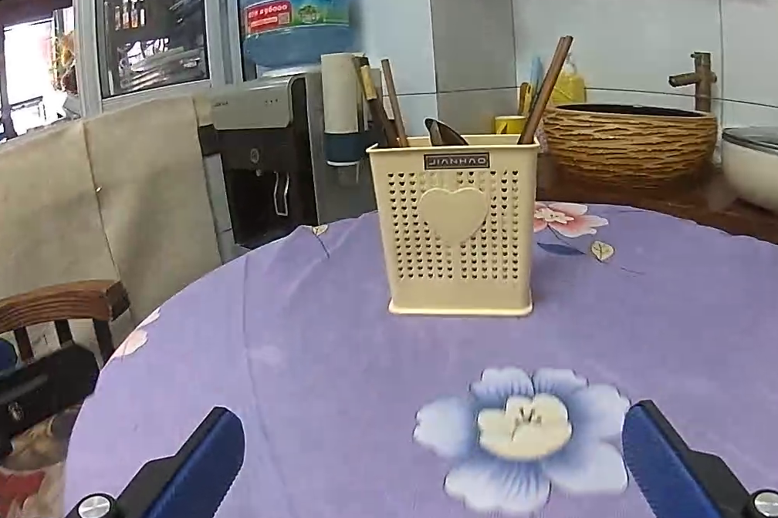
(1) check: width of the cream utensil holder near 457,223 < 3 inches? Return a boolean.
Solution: False
